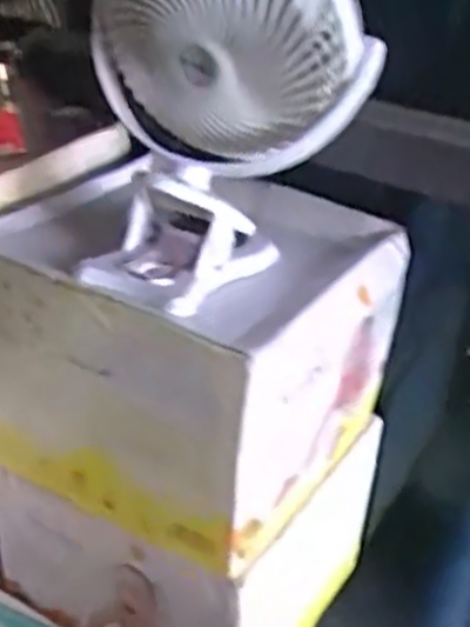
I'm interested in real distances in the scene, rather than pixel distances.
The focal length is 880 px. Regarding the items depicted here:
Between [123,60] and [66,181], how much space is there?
0.174 metres

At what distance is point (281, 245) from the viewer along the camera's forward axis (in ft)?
2.199

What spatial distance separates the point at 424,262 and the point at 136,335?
0.284 meters

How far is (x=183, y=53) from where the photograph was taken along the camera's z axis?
1.815 ft

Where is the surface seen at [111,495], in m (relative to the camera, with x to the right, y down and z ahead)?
(-0.093, 0.137, 0.665)

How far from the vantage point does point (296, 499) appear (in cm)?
67.2

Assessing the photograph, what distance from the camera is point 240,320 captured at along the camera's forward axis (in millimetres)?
586

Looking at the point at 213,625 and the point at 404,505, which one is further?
the point at 404,505

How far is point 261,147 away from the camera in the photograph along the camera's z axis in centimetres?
59.2

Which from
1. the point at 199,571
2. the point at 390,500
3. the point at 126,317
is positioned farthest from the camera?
the point at 390,500

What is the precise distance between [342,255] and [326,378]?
0.101m

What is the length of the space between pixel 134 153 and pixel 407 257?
24.6 cm

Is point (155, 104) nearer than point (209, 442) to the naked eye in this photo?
No

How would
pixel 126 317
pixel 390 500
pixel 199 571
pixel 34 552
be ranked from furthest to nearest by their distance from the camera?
pixel 390 500, pixel 34 552, pixel 199 571, pixel 126 317

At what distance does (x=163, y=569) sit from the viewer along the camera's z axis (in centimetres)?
65.7

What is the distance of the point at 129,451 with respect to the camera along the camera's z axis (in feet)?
2.079

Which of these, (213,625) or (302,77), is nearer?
(302,77)

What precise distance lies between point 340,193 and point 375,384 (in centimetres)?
18.4

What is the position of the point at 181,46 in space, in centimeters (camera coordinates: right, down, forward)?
(-3.3, -16.8, 57.0)

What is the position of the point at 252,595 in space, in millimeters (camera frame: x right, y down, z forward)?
(13, 212, 655)

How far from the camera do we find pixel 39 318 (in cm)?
59.9

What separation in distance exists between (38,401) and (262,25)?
0.305m

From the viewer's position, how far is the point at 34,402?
650mm
